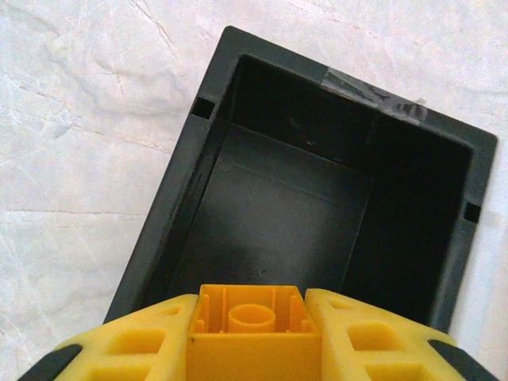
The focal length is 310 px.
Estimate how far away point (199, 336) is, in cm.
6.9
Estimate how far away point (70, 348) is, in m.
0.061
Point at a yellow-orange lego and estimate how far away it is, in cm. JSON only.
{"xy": [248, 349], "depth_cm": 7.3}
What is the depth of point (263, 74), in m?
0.126
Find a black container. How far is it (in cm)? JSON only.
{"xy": [182, 198], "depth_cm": 11.0}
